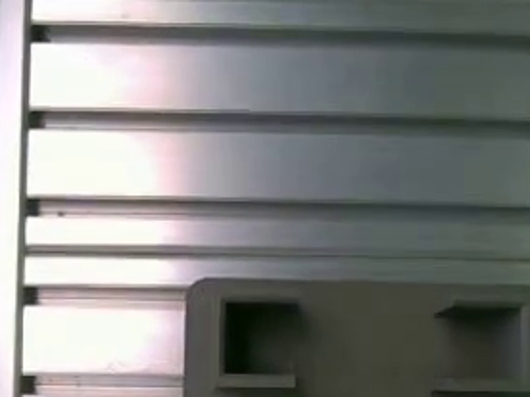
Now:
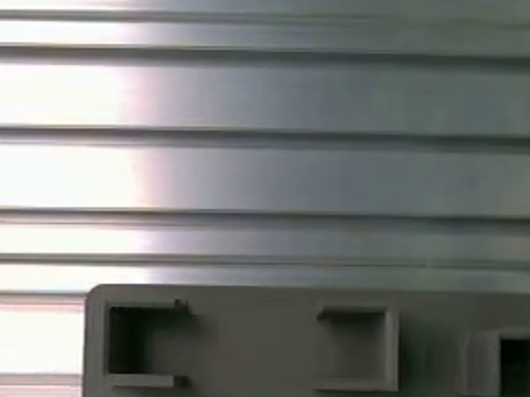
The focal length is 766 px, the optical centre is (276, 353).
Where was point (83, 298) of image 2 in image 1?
[183, 293]
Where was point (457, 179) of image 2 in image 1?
out of view
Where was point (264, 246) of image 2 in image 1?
[373, 238]
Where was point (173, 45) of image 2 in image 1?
[276, 24]
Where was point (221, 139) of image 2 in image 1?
[328, 124]
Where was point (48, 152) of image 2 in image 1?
[144, 138]
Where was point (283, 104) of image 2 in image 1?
[393, 88]
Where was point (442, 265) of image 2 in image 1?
out of view
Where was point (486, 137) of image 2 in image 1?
out of view
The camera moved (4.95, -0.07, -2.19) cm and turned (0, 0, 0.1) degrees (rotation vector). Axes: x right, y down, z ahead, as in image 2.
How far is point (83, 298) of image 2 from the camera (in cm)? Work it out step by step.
Match in image 1: (183, 293)
Lens distortion: small
Corrected for the turn = (183, 293) rotated by (0, 0, -0.1) degrees = (183, 293)
Disparity in x = 183 - 83 = 100 px
Pixels from centre = 183 - 276 = -93 px
Depth = (focal length * move right - pixels from centre * move ahead) / disparity = (766 * 4.95 - (-93) * (-2.19)) / 100 = (3791.7 - 203.67) / 100 = 3588.03 / 100 = 35.9 cm
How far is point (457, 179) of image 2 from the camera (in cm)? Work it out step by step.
Match in image 1: out of view, so can't triangulate
Depth by eye: about 36.9 cm
